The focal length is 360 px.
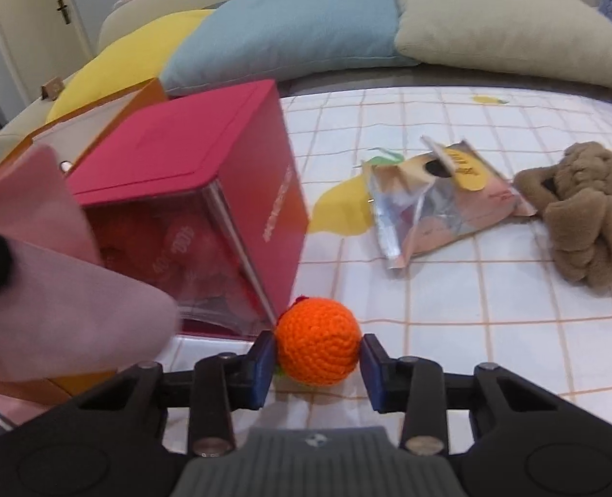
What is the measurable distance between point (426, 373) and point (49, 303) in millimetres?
115

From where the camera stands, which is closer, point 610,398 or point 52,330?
point 52,330

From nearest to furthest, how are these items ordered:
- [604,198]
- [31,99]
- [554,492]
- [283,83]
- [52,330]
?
[554,492], [52,330], [604,198], [283,83], [31,99]

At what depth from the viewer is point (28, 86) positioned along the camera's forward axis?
1.89 m

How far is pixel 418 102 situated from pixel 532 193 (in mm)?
211

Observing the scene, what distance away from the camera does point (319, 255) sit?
0.26 meters

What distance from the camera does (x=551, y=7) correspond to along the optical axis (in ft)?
1.28

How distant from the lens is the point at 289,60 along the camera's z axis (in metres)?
0.51

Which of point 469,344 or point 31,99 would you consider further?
point 31,99

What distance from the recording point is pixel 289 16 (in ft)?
1.67

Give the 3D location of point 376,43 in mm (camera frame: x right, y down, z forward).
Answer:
(101, -301, 468)

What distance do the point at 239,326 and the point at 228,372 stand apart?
12.0 centimetres

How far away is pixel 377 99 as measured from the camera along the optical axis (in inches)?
16.66

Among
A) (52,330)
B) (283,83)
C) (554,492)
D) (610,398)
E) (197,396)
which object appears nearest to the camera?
(554,492)

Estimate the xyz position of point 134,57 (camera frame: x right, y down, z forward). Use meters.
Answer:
(-0.354, -0.391, 0.614)

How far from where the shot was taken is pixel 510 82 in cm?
42.9

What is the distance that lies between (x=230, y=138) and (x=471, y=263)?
0.562 feet

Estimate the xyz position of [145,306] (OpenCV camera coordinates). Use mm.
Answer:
(-62, 22, 130)

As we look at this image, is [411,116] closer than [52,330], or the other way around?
[52,330]

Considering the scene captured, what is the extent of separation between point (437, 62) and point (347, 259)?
0.37 m

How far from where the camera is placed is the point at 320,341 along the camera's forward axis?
132 mm

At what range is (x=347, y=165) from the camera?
0.34m

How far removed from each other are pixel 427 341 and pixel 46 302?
0.614 ft
